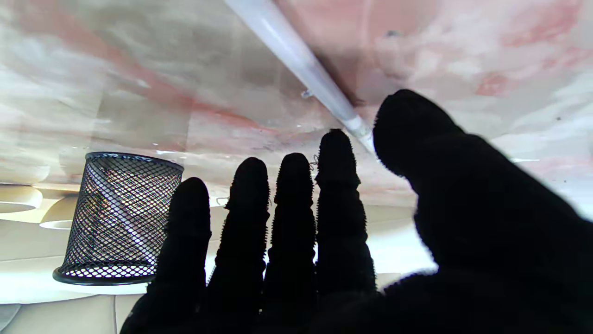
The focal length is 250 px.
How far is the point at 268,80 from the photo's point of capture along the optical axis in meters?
0.094

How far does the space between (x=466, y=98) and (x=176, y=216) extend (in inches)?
5.40

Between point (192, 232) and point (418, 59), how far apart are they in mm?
114

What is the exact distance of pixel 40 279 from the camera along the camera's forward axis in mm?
406

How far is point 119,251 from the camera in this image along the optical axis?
0.205 m

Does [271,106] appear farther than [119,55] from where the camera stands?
Yes

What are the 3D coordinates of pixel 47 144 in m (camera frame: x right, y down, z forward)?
(-0.188, -0.017, 0.195)

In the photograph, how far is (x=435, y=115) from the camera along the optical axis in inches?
2.92

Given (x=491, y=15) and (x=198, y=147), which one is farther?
(x=198, y=147)

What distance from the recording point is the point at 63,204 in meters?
0.478

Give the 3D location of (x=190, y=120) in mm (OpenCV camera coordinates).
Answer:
(-53, -24, 137)

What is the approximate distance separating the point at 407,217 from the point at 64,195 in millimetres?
702

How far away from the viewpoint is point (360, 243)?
0.104 m

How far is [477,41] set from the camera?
7.0 cm

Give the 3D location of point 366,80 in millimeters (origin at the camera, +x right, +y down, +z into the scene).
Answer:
(29, -31, 92)

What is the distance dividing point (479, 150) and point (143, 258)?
241 mm

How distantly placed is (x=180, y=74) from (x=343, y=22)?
6.1 centimetres

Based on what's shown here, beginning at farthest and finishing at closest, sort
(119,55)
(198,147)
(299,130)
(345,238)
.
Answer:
(198,147)
(299,130)
(345,238)
(119,55)

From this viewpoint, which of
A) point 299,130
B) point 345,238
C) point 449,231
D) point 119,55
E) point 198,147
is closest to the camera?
point 449,231

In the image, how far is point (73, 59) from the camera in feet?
0.284

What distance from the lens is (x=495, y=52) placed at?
0.074 meters

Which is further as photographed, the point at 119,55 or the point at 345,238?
the point at 345,238

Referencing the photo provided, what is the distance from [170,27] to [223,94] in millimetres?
38
